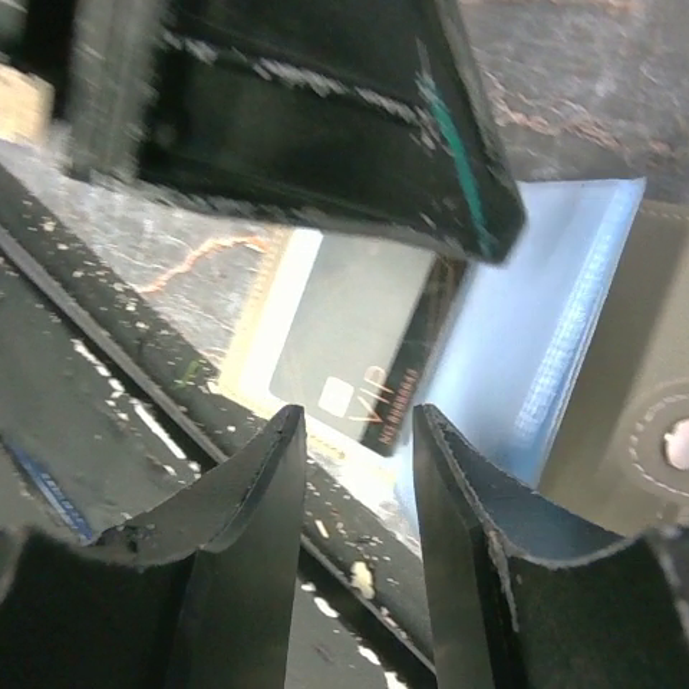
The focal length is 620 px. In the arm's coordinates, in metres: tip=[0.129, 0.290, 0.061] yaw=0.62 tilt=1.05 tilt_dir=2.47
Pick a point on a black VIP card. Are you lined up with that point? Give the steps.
Black VIP card: pixel (378, 294)
Where the gripper would land if lowered vertically: (435, 415)
Error right in the image ≈ -0.013 m
Error up in the image ≈ 0.038 m
Image right, in the arm's axes = (cos(yaw), sin(yaw)) = (cos(0.62), sin(0.62)) = (0.814, 0.581)
Image up, in the arm's axes = (-sin(yaw), cos(yaw)) = (-0.581, 0.814)
Move = error right × image right + error up × image up = -0.013 × (0.814, 0.581) + 0.038 × (-0.581, 0.814) = (-0.033, 0.023) m
New position = tip + move = (0.129, 0.290) + (-0.033, 0.023) = (0.096, 0.313) m
Length of the move = √((-0.033)² + 0.023²) = 0.040 m
Lined up (within 0.02 m)? 0.040 ≥ 0.02, so no
